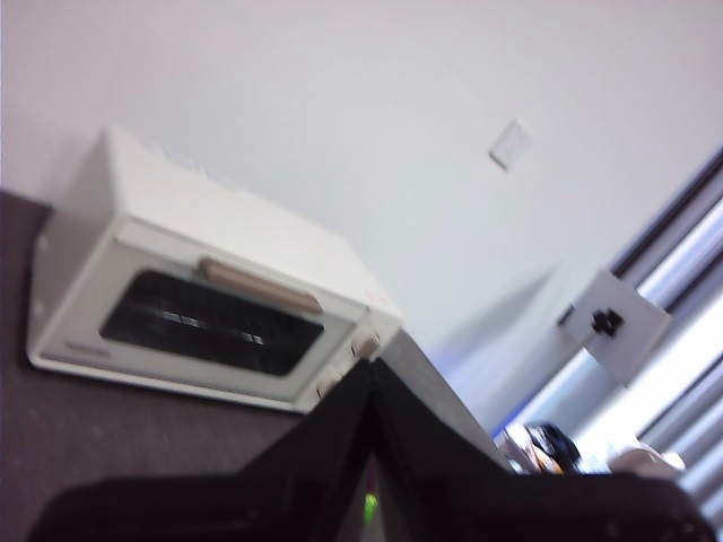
Question: Along the camera's optical axis, how much farther is the spot at (383, 201) than the spot at (430, 43)?
A: 6.3 inches
B: 13.0 inches
C: 1.5 inches
D: 3.1 inches
Answer: A: 6.3 inches

Question: How far away does the oven at (202, 312) sit from the point where this was shot?
A: 19.9 inches
B: 33.5 inches
C: 56.5 inches
D: 95.2 inches
Answer: A: 19.9 inches

Question: Report the depth value at the spot at (432, 70).
A: 54.5 inches
B: 35.5 inches
Answer: B: 35.5 inches

Question: What's the difference between how far the spot at (574, 302) is and how far the spot at (86, 316) is from the camera?
A: 46.4 inches
B: 29.0 inches
Answer: A: 46.4 inches

Question: The spot at (487, 320) is it farther from camera than the spot at (157, 112)?
A: No
B: Yes
Answer: B: Yes

